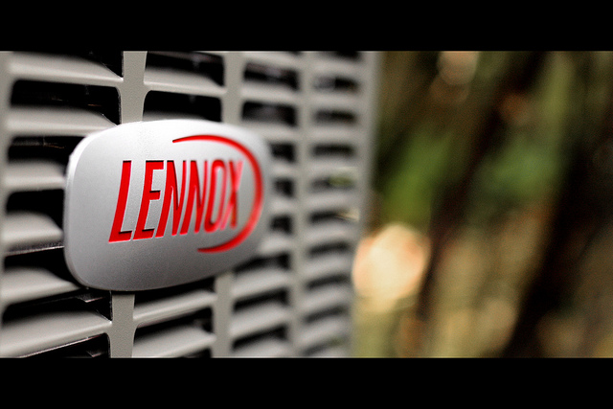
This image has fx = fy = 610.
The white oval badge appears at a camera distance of 269 millimeters.
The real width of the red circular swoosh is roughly 45 millimeters.
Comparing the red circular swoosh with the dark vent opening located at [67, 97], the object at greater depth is the red circular swoosh.
